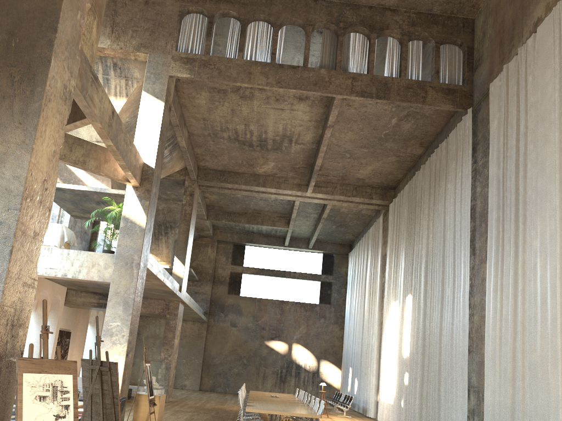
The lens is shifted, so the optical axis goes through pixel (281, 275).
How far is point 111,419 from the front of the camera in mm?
6348

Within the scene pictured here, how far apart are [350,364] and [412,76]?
1493 centimetres

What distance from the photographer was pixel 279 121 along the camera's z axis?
606 inches

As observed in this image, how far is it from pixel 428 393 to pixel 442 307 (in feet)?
7.95

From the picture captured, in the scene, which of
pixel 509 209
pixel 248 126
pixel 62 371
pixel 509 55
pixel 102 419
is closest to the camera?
pixel 62 371

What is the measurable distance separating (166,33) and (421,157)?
916 centimetres

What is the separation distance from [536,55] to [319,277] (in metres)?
20.1

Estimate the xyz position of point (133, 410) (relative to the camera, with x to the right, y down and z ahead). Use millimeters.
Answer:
(-4436, 4060, 14464)

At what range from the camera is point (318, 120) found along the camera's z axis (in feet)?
49.5

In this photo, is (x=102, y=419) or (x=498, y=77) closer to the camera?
(x=102, y=419)

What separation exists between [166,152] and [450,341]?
1158 centimetres

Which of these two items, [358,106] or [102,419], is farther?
[358,106]

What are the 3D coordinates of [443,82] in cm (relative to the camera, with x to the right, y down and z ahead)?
(443, -528, 1318)

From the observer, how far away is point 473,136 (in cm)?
1248

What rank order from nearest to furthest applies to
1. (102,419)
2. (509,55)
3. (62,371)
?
(62,371)
(102,419)
(509,55)

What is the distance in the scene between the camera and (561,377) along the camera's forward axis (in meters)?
7.57

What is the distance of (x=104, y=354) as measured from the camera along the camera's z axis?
435 inches

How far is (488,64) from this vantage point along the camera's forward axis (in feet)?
39.3

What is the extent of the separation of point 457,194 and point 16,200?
35.5ft

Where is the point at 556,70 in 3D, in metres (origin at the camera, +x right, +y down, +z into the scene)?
(4.90, -3.66, 8.59)

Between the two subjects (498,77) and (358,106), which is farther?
(358,106)

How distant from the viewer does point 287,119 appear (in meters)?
15.2

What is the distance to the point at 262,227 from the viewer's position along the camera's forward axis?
27268 millimetres
